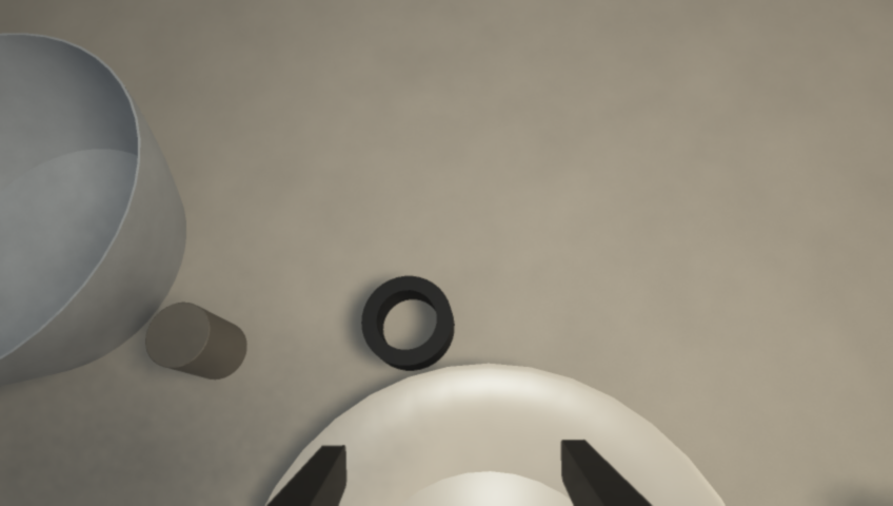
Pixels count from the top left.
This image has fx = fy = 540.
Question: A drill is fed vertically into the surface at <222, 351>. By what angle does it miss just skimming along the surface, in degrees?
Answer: 0°

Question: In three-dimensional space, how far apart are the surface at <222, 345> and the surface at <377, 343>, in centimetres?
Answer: 8 centimetres

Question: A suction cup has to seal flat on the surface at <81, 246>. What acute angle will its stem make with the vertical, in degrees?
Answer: 0°

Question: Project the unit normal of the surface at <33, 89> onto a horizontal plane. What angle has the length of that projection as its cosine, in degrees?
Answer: 16°

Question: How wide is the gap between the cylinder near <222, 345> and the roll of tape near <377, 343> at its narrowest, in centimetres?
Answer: 7 centimetres

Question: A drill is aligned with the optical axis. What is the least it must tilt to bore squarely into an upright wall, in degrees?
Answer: 69°

